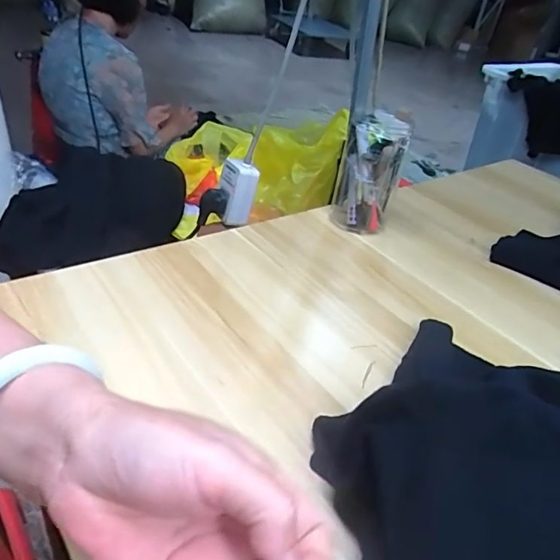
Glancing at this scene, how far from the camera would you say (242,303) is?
52.1cm

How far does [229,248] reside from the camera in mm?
612

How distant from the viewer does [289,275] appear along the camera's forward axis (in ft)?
1.899

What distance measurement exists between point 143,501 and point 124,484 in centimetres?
1.1

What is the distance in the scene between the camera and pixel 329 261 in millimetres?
611

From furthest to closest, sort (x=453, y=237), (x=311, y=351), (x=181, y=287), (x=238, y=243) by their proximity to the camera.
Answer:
(x=453, y=237) > (x=238, y=243) > (x=181, y=287) > (x=311, y=351)

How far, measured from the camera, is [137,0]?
58.47 inches

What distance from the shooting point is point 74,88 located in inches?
55.75

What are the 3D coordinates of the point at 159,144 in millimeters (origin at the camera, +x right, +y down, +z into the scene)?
(-374, -420, 1502)

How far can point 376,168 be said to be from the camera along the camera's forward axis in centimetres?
64.3

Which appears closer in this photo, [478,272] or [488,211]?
[478,272]

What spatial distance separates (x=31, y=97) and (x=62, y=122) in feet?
2.526

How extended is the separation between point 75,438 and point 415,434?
0.610 feet

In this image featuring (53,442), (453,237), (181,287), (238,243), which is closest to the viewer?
(53,442)

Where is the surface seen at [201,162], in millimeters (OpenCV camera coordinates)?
(-150, -224, 927)

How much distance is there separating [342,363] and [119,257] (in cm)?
28.3

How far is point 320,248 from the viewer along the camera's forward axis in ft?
2.071

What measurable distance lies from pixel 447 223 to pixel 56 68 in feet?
4.254

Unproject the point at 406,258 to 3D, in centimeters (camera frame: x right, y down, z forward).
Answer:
(16.5, -2.8, 63.7)

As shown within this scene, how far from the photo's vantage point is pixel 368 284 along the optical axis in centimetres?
57.9

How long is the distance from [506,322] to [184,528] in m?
0.465

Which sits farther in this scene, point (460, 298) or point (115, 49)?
point (115, 49)

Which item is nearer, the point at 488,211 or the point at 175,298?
the point at 175,298
